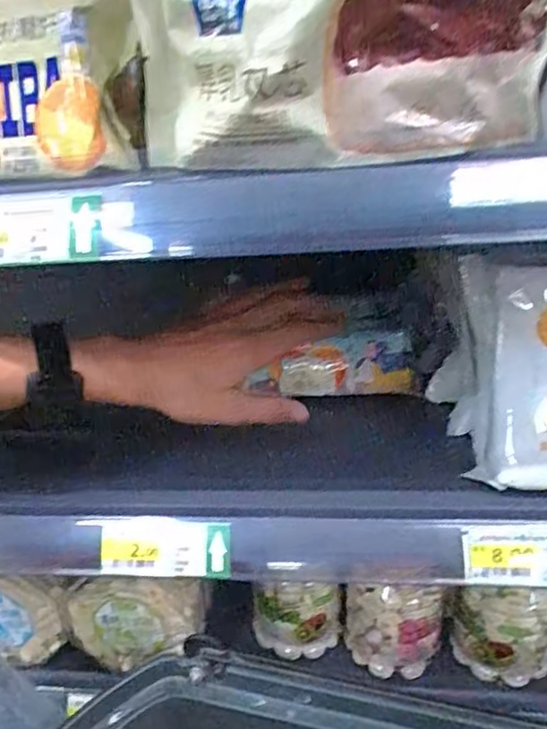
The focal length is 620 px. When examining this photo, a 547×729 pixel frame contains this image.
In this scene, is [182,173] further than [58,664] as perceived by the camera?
No

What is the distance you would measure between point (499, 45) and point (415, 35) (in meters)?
0.04

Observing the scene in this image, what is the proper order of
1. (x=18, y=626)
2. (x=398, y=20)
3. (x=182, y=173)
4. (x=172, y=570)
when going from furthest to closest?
(x=18, y=626)
(x=172, y=570)
(x=182, y=173)
(x=398, y=20)

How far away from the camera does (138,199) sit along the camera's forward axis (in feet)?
1.16

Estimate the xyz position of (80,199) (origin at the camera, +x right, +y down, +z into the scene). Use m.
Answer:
(-0.107, -0.089, 0.345)

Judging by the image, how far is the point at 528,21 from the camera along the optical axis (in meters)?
0.32

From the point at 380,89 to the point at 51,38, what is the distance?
180mm

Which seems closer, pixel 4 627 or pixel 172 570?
pixel 172 570

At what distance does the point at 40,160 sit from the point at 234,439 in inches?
10.84

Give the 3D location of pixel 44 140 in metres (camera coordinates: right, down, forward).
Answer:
(-0.131, -0.126, 0.360)

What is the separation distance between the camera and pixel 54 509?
44.7cm

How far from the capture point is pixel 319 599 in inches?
20.51

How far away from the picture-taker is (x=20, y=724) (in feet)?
1.39

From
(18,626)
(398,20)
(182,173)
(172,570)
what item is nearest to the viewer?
(398,20)

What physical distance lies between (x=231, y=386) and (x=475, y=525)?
193mm

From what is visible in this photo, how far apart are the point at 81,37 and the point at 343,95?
14.7 centimetres

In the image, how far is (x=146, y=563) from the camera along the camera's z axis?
0.43 m

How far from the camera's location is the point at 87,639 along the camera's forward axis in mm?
521

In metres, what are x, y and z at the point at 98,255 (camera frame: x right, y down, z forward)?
(-0.095, -0.057, 0.336)

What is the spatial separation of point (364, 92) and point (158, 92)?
0.381ft

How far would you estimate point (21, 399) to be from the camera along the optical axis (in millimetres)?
387

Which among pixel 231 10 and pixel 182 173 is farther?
pixel 182 173

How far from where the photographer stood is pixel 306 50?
314mm
